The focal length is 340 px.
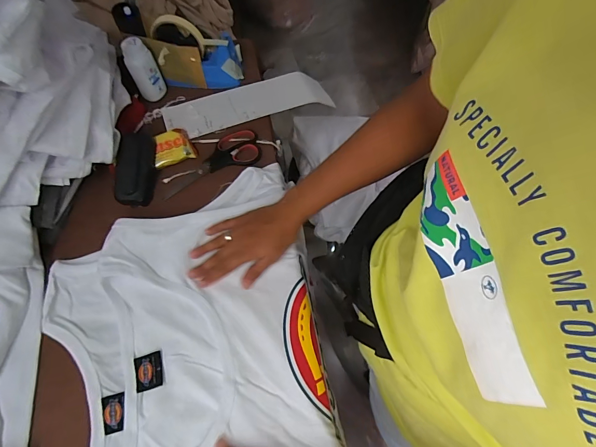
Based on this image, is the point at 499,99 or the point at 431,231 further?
the point at 431,231

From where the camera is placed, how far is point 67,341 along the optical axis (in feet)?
1.40

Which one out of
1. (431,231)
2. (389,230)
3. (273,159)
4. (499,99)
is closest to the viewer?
(499,99)

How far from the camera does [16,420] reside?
0.39 meters

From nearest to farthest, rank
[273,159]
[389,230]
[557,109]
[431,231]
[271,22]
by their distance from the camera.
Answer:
[557,109], [431,231], [389,230], [273,159], [271,22]

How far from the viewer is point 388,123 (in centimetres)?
41.1

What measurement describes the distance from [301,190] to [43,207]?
354 millimetres

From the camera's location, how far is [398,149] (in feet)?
1.36

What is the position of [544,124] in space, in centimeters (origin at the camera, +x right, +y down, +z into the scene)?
(12.8, -5.2, 17.7)

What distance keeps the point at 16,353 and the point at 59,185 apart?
219mm

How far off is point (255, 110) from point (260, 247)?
274mm

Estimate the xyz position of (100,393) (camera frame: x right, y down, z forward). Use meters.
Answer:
(-0.233, 0.201, 0.403)

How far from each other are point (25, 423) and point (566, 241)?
540 millimetres

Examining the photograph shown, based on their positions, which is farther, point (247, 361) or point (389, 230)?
point (247, 361)

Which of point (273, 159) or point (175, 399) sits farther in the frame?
point (273, 159)

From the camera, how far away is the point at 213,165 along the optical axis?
0.55m

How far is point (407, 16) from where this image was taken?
1822mm

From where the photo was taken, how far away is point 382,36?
71.41 inches

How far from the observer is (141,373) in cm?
40.7

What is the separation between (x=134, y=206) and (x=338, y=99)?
1.36 metres

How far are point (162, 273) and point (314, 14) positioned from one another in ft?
5.90

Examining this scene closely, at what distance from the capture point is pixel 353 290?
388mm

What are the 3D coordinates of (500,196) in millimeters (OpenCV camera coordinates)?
(117, -16, 197)
